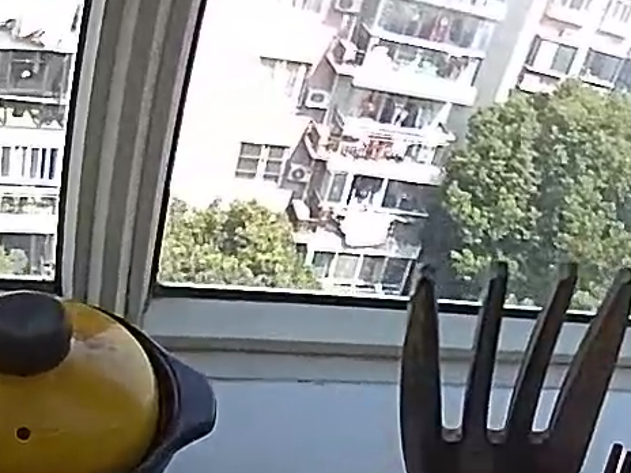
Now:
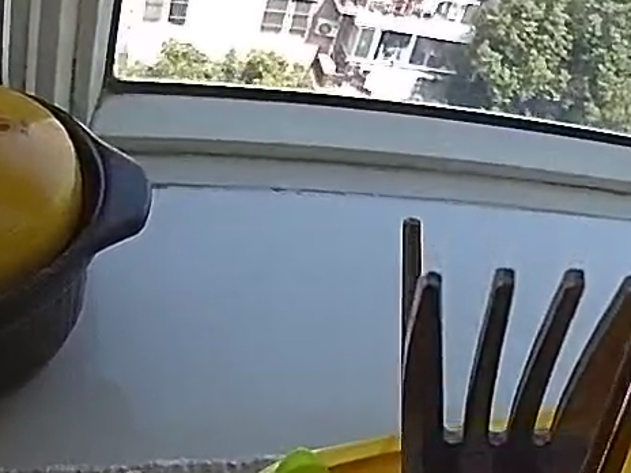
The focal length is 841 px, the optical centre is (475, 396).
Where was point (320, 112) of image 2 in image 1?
[332, 311]
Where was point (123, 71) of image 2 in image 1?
[163, 276]
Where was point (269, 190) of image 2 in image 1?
[295, 381]
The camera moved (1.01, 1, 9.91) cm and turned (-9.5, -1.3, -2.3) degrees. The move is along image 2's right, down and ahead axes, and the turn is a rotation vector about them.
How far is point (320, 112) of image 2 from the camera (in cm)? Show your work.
Same point in image 1: (332, 311)
Lens distortion: too large to triangulate
Depth ~ 51.1 cm
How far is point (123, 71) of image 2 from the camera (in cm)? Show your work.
Same point in image 1: (163, 276)
Lens distortion: too large to triangulate
Depth ~ 44.7 cm
